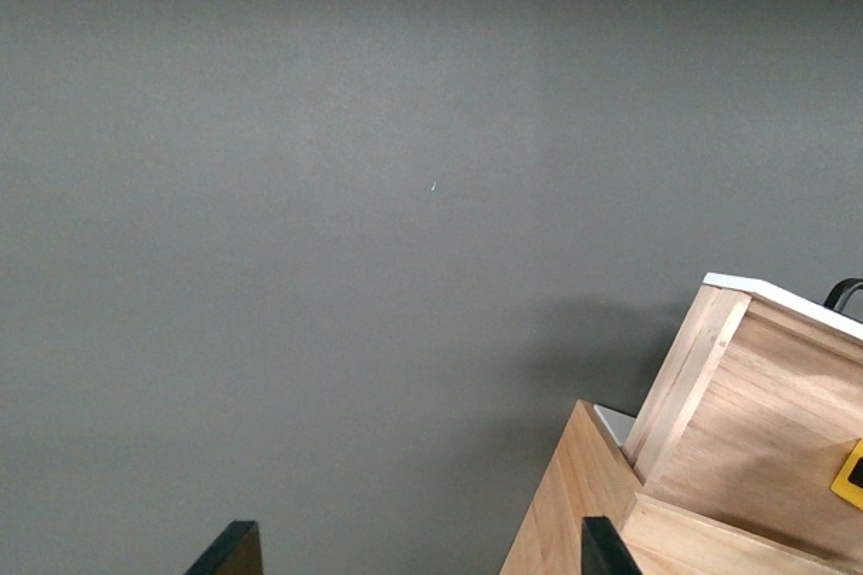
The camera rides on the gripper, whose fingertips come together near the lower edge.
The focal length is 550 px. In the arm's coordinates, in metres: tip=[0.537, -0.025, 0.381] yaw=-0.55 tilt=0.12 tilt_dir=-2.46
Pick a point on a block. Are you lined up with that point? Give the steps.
Block: pixel (859, 482)
Spot straight below the gripper: (463, 332)
Error right in the picture ≈ 0.294 m
Error up in the picture ≈ -0.089 m
Picture right, in the arm's axes = (cos(yaw), sin(yaw)) = (cos(-0.55), sin(-0.55)) = (0.853, -0.523)
Picture up, in the arm's axes = (-sin(yaw), cos(yaw)) = (0.523, 0.853)
Move = error right · picture right + error up · picture up = 0.294 · (0.853, -0.523) + (-0.089) · (0.523, 0.853) = (0.204, -0.230) m
New position = tip + move = (0.537, -0.025) + (0.204, -0.230) = (0.741, -0.255) m
Distance to move = √(0.204² + (-0.230)²) = 0.307 m
Lined up (within 0.02 m)? 0.307 ≥ 0.02, so no
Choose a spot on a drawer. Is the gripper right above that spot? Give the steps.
Drawer: pixel (774, 428)
Spot straight below the gripper: (463, 332)
Error right in the picture ≈ 0.237 m
Error up in the picture ≈ -0.052 m
Picture right, in the arm's axes = (cos(yaw), sin(yaw)) = (cos(-0.55), sin(-0.55)) = (0.853, -0.523)
Picture up, in the arm's axes = (-sin(yaw), cos(yaw)) = (0.523, 0.853)
Move = error right · picture right + error up · picture up = 0.237 · (0.853, -0.523) + (-0.052) · (0.523, 0.853) = (0.175, -0.168) m
New position = tip + move = (0.537, -0.025) + (0.175, -0.168) = (0.712, -0.193) m
Distance to move = √(0.175² + (-0.168)²) = 0.243 m
Lined up (within 0.02 m)? 0.243 ≥ 0.02, so no
